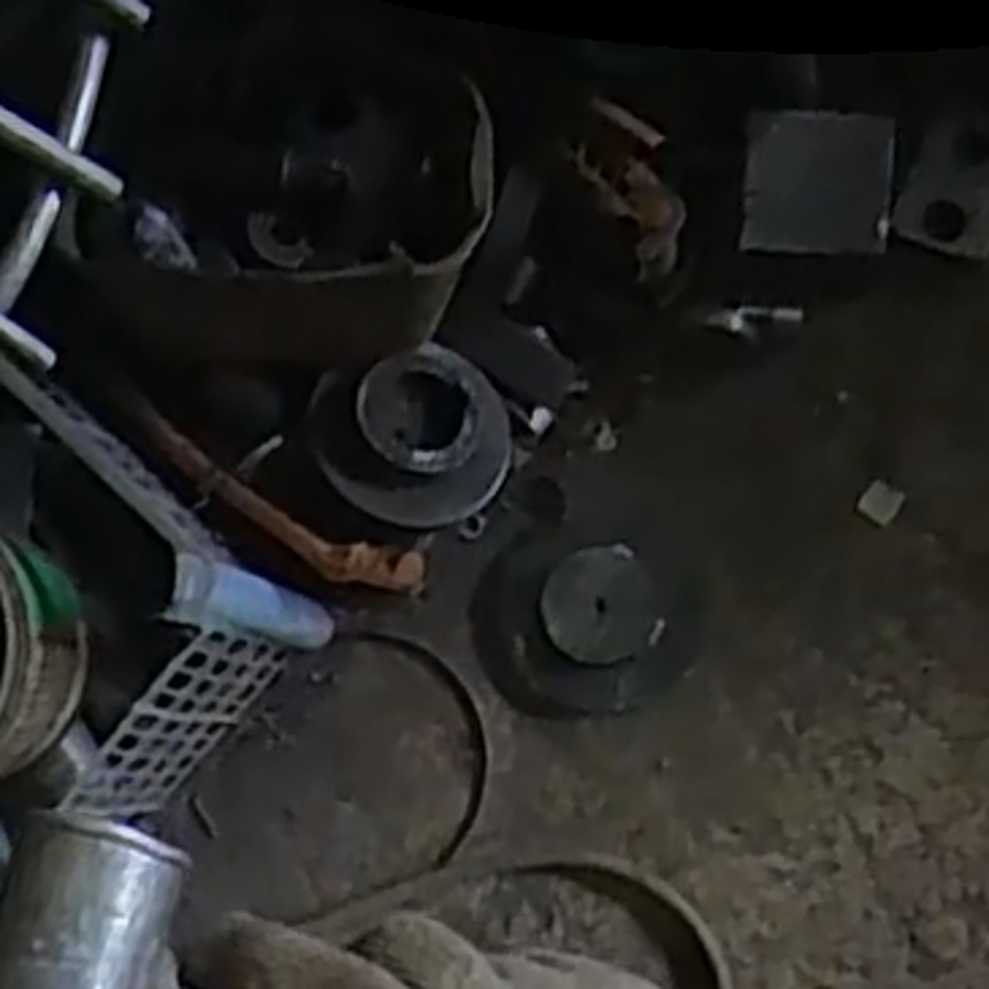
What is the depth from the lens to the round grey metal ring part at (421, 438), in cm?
109.0
